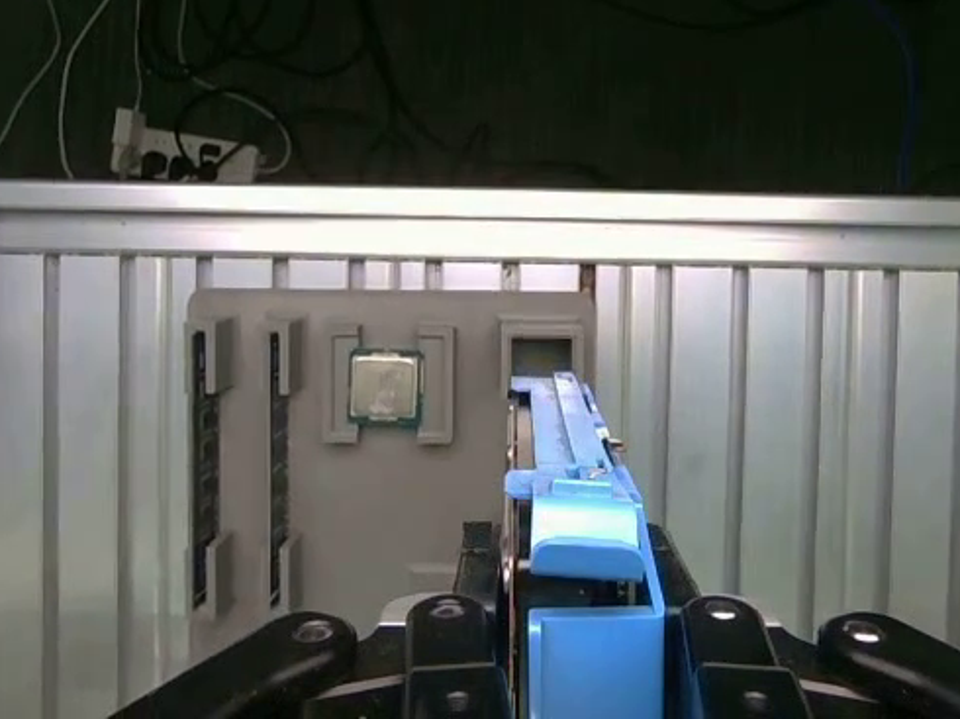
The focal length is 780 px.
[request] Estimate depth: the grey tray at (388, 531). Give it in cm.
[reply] 39.3 cm
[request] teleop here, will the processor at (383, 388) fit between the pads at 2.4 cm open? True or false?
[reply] false
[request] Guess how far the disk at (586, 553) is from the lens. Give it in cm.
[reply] 12.3 cm
